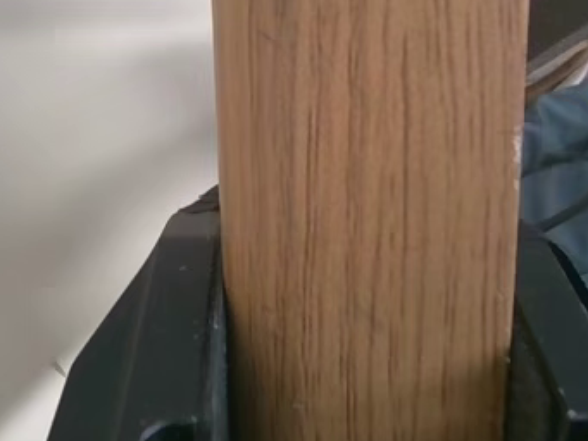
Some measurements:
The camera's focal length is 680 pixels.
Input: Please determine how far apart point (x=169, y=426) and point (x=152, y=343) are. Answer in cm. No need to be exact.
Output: 1
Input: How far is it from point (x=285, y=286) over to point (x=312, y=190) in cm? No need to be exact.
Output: 1
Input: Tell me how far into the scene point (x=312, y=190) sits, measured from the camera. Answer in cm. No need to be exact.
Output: 6
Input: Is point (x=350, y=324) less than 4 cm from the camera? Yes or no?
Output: no
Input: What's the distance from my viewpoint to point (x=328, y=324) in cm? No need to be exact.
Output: 7
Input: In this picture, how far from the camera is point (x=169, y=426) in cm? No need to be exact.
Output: 6
